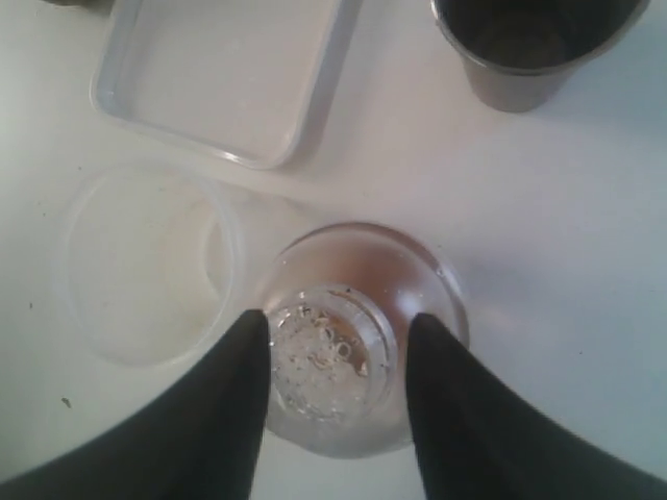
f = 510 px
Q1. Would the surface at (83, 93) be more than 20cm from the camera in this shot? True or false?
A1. True

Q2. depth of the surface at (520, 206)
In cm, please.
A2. About 32.8cm from the camera.

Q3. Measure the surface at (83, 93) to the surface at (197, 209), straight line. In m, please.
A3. Best guess: 0.160m.

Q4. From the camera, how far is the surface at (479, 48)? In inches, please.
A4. Around 13.2in.

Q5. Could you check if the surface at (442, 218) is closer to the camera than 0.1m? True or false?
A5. False

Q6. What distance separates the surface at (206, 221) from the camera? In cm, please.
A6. Around 38.5cm.

